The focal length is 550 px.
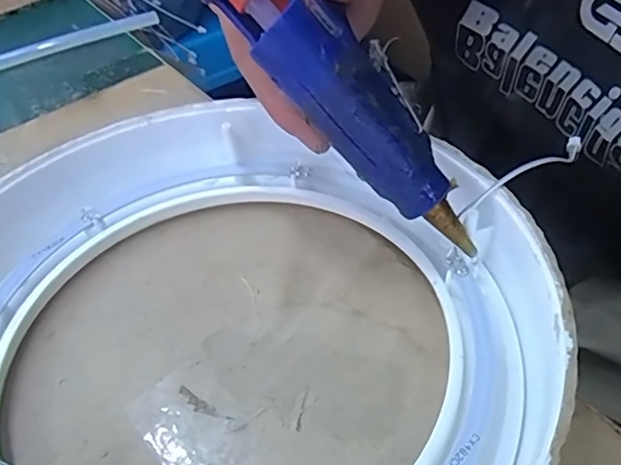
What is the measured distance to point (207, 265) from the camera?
0.232 metres

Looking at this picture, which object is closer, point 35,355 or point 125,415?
point 125,415

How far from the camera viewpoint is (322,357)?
7.60 inches

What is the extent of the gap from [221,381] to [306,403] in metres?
0.032

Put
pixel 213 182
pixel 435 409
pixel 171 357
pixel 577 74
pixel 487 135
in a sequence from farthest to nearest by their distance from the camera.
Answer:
1. pixel 487 135
2. pixel 577 74
3. pixel 213 182
4. pixel 171 357
5. pixel 435 409

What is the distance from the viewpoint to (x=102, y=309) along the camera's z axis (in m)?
0.222

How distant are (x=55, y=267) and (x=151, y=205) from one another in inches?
1.81

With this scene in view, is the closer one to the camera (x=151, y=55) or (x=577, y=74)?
(x=577, y=74)

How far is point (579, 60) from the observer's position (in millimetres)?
278

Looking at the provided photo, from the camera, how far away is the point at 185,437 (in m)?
0.177

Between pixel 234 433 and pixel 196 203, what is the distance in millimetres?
108

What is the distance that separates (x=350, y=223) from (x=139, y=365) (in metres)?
0.103

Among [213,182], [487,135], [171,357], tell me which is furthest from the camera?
[487,135]

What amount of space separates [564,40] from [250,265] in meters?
0.192

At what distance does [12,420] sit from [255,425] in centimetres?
8.3

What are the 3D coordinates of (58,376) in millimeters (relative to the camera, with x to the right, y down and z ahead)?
(-91, 53, 202)

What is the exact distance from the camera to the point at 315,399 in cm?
18.2

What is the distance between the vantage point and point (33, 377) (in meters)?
0.201

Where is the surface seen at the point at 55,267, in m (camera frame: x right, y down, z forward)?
(-0.099, 0.015, 0.223)

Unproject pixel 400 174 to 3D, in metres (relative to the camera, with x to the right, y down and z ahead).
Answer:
(0.029, -0.017, 0.180)

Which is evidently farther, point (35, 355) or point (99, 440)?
point (35, 355)

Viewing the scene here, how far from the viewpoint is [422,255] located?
0.216 metres

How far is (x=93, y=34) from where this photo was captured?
1.243 feet
